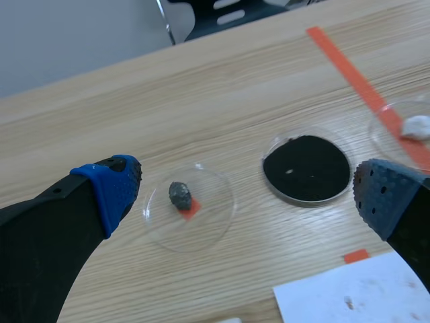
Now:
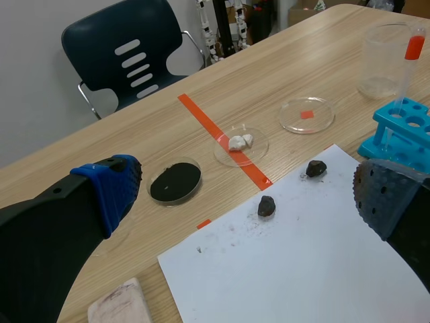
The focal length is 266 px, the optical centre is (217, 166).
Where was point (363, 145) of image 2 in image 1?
out of view
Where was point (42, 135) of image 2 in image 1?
[105, 47]
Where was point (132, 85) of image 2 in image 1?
[215, 5]
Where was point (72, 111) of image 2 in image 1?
[141, 25]
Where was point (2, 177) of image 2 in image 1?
[60, 92]
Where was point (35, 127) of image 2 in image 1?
[99, 35]
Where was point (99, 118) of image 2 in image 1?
[174, 40]
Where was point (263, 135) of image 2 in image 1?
out of view
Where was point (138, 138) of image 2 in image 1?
[244, 79]
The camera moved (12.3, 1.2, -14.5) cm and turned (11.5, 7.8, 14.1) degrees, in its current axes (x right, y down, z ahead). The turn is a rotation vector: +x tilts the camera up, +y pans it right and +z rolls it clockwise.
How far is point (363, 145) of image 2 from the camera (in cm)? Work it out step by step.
Same point in image 1: out of view, so can't triangulate
Depth ~ 37.2 cm
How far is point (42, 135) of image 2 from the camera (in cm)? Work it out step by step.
Same point in image 1: (105, 47)
Lens distortion: small
Without the rotation = (105, 47) rotated by (-11.5, -7.8, -14.1) degrees = (48, 135)
Shift in x = 48 - 42 = 6 px, too small to triangulate
Depth ~ 124.2 cm
